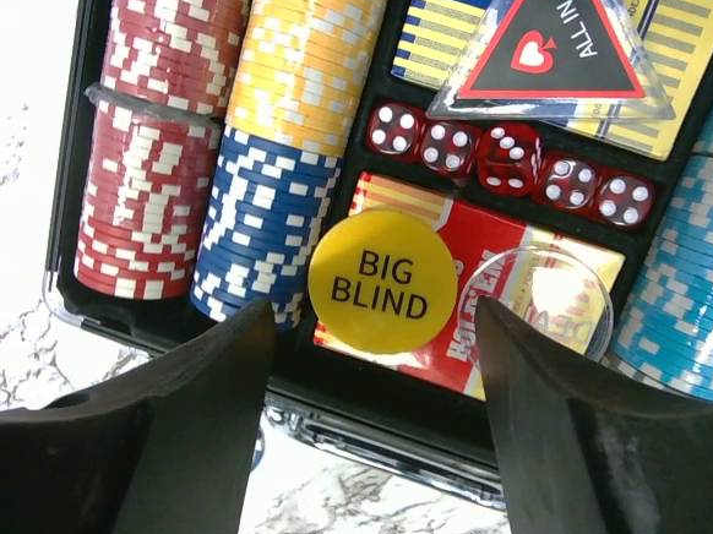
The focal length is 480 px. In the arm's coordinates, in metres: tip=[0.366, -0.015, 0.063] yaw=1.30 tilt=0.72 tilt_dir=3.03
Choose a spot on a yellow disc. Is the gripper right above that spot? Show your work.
Yellow disc: pixel (382, 274)
Where the gripper would land: (379, 304)
Offset right in the image ~ 0.000 m
Offset up in the image ~ 0.009 m
Image right, in the arm's axes = (cos(yaw), sin(yaw)) = (cos(1.30), sin(1.30)) = (0.267, 0.964)
Image up, in the arm's axes = (-sin(yaw), cos(yaw)) = (-0.964, 0.267)
Move = offset right * image right + offset up * image up = 0.000 * (0.267, 0.964) + 0.009 * (-0.964, 0.267) = (-0.009, 0.002) m
New position = tip + move = (0.366, -0.015) + (-0.009, 0.002) = (0.357, -0.013) m
Distance to move = sqrt((-0.009)**2 + 0.002**2) = 0.009 m
Lined up (within 0.02 m)? 0.009 < 0.02, so yes
